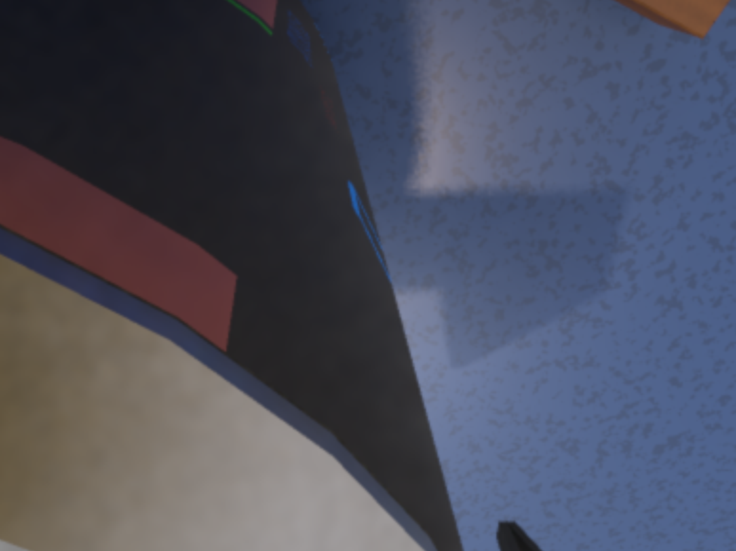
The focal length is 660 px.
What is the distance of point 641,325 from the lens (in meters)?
0.165

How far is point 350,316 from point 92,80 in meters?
0.014

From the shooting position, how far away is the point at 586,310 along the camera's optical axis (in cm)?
16.1

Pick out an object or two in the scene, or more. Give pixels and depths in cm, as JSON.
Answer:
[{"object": "can", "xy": [58, 384], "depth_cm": 1.5}]

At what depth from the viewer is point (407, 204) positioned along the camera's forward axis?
143 millimetres

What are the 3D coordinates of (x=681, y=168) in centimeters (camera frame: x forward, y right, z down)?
(14.6, 6.5, -2.2)

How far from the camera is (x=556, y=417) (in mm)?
176

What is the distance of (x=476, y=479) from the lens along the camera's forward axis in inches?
7.26

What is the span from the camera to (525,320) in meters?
0.160

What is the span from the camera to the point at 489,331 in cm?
16.1

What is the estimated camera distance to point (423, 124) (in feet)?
0.445

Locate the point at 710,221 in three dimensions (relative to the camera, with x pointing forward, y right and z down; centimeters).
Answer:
(15.3, 7.4, -1.1)
